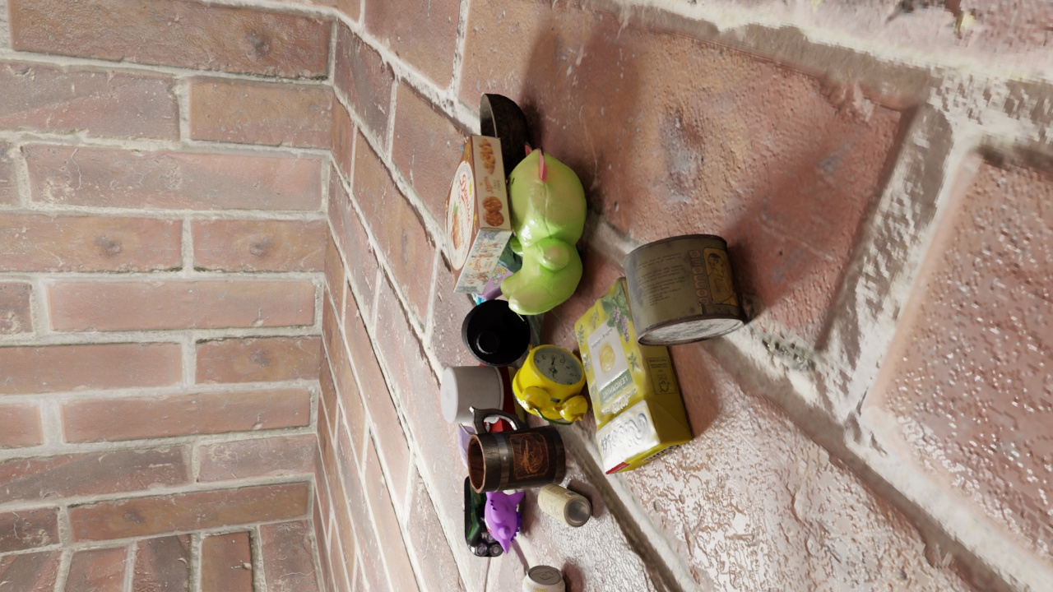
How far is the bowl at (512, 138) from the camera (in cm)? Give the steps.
Edge pixels: (484, 93), (523, 158)
Physical size ≈ 10.5 cm
Size in pixels = sqrt((523 - 484)^2 + (158 - 93)^2) = 76 px
Focal length ≈ 750 px
Depth = focal length * physical size / size in pixels = 750 * 10.5 / 76 = 103.6 cm
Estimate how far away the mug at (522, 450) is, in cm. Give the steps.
Edge pixels: (467, 451), (565, 451)
Physical size ≈ 12.8 cm
Size in pixels = 565 - 467 = 98 px
Depth = focal length * physical size / size in pixels = 750 * 12.8 / 98 = 98.0 cm
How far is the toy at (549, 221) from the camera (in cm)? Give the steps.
Edge pixels: (540, 147), (528, 314)
Physical size ≈ 20.0 cm
Size in pixels = sqrt((540 - 528)^2 + (314 - 147)^2) = 167 px
Depth = focal length * physical size / size in pixels = 750 * 20.0 / 167 = 89.8 cm
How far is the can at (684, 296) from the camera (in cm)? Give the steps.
Edge pixels: (628, 300), (734, 279)
Physical size ≈ 9.2 cm
Size in pixels = sqrt((734 - 628)^2 + (300 - 279)^2) = 108 px
Depth = focal length * physical size / size in pixels = 750 * 9.2 / 108 = 63.9 cm
